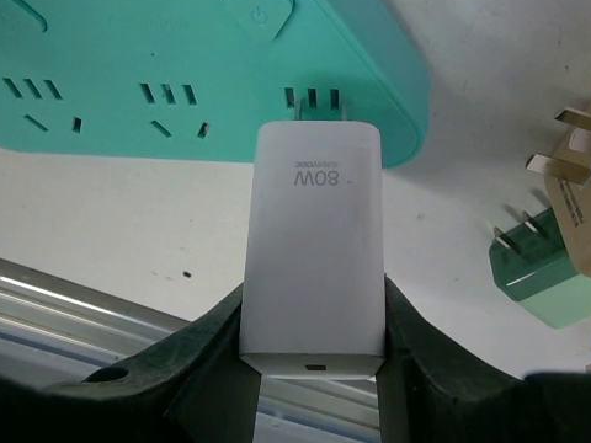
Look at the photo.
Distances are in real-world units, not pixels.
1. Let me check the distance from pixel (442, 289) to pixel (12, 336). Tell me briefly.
approx 274mm
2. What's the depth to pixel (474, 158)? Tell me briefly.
Roughly 181mm.
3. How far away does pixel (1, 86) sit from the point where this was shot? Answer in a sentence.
The depth is 152mm.
